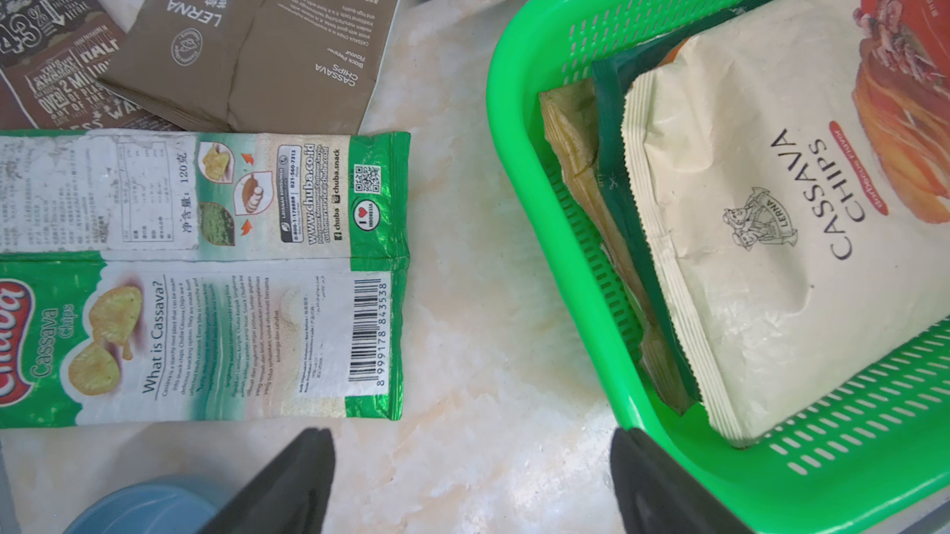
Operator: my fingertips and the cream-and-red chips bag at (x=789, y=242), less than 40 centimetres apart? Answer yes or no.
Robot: Yes.
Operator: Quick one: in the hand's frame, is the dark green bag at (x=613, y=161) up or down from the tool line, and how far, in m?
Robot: Up by 0.031 metres.
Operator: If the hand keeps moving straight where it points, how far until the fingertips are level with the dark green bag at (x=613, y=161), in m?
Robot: 0.141 metres.
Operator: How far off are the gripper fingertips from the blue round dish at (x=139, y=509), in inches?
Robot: 9.6 inches.
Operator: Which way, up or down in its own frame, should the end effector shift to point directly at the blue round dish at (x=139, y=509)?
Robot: Down.
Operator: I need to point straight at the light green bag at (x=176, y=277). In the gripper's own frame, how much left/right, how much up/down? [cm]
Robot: Left by 18.4 centimetres; down by 3.7 centimetres.
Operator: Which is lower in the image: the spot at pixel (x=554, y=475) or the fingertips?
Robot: The spot at pixel (x=554, y=475).
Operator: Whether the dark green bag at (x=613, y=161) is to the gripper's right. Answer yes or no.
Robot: Yes.
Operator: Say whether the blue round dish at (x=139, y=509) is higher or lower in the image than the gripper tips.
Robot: Lower.
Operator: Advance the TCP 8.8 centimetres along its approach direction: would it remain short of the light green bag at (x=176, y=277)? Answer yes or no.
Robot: Yes.
